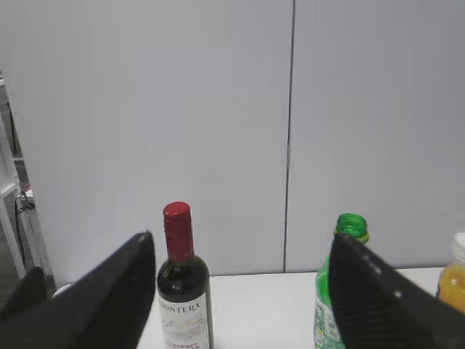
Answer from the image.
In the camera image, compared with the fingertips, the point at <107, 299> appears lower.
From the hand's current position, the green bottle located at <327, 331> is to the right.
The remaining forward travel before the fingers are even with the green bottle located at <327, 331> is 182mm.
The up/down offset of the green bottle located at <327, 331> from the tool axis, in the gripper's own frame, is 214mm down.
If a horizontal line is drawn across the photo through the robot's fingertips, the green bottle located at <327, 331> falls below it.
